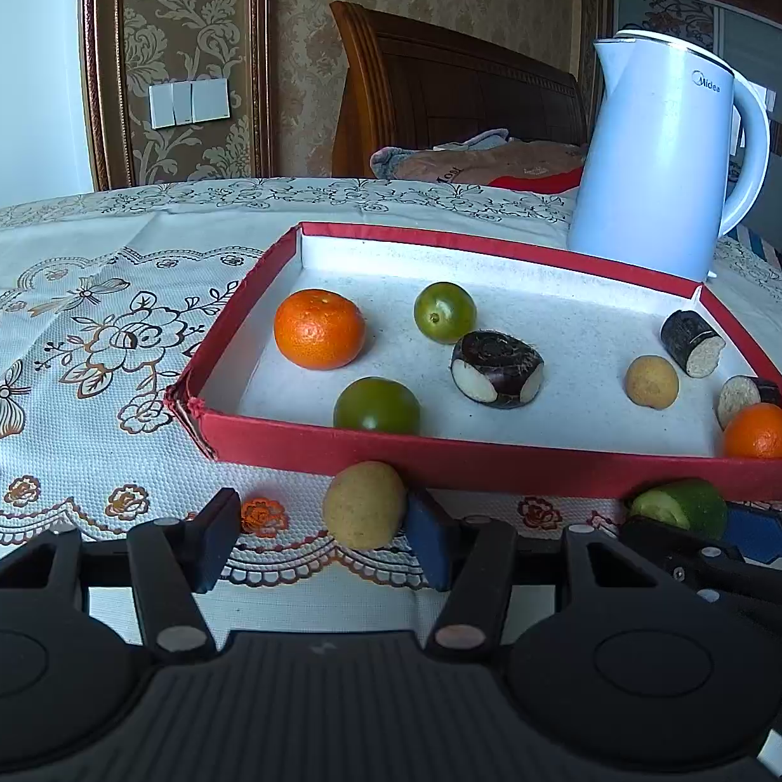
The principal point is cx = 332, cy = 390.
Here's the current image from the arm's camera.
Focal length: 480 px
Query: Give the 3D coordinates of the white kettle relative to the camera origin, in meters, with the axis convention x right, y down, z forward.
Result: (0.271, -0.148, 0.298)
